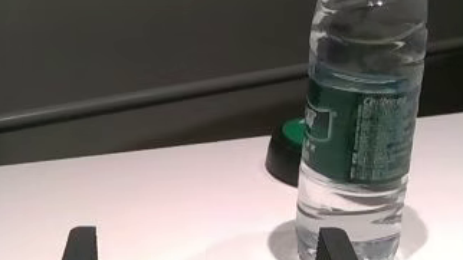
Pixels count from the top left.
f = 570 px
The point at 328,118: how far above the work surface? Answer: Its height is 0.101 metres.
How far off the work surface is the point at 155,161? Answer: Its height is 0.000 metres.
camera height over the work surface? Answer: The camera is at 0.208 metres.
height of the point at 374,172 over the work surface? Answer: It's 0.076 metres up.
